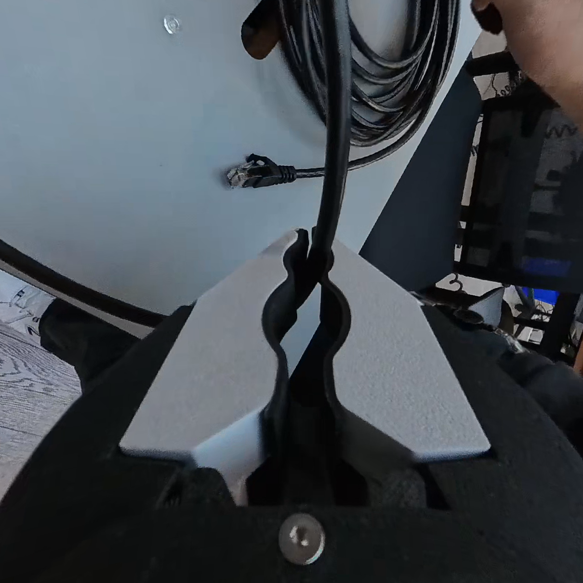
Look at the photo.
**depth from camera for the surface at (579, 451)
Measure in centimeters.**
22.4 cm

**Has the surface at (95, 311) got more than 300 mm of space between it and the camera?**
No

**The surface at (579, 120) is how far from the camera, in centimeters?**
23.2 cm

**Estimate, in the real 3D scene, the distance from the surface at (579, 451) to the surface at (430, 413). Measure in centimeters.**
22.3 cm

